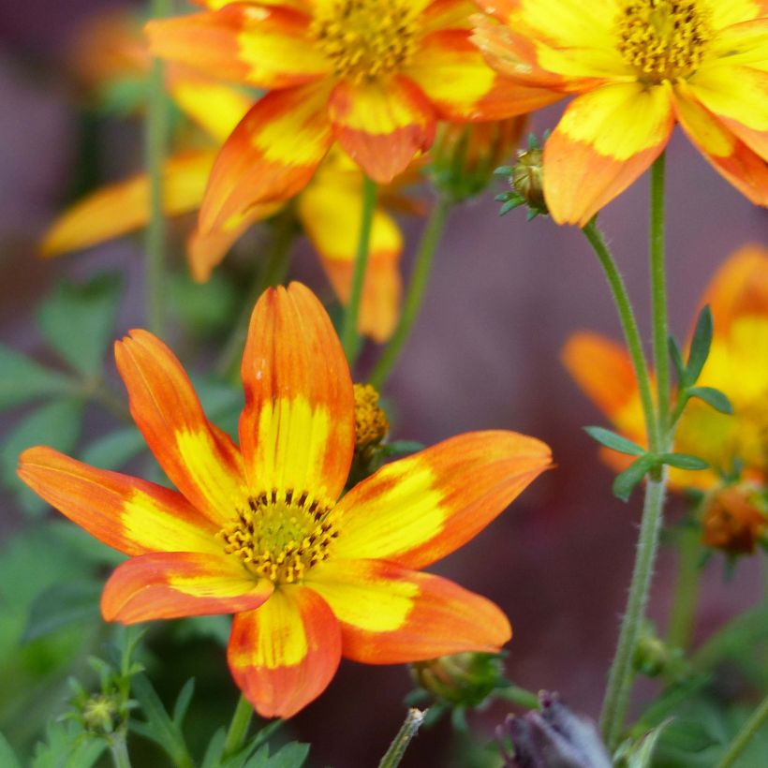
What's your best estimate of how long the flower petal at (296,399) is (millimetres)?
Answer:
18 millimetres.
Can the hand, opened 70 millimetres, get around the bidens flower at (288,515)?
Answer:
Yep.
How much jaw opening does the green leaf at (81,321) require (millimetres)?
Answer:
9 millimetres.
